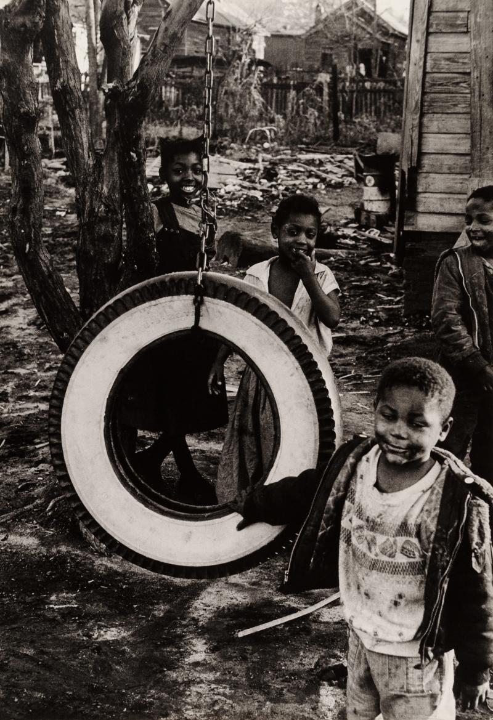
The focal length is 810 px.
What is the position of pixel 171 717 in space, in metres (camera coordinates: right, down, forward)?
(-0.27, 1.27, 2.88)

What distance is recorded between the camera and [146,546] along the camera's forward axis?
8.20 ft

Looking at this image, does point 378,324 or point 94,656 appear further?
point 378,324

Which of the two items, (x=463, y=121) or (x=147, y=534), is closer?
(x=147, y=534)

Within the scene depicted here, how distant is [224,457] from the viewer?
3.15 metres

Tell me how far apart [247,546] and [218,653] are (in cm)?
106

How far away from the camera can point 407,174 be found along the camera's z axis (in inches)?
324

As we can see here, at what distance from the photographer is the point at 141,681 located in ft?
10.1

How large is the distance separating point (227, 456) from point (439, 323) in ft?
3.34

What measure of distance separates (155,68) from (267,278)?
1.37 metres

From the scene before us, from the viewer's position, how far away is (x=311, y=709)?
9.50 feet

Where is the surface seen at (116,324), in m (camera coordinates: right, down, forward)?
(-0.39, -0.11, 2.45)

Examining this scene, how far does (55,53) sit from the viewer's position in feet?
13.5

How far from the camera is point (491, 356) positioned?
331cm

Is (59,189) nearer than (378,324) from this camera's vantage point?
No

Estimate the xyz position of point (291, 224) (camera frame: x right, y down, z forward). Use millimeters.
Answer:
(158, -481, 2885)

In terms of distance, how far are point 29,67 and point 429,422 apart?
113 inches

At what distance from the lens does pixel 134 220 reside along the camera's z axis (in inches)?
153

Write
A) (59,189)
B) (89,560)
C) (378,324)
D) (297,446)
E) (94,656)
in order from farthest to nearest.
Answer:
1. (59,189)
2. (378,324)
3. (89,560)
4. (94,656)
5. (297,446)

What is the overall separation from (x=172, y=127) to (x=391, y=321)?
11729 millimetres

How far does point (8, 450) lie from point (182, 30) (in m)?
2.92

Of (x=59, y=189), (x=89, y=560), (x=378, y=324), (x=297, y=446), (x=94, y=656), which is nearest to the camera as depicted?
(x=297, y=446)

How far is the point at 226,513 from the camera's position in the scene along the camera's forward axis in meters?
2.45
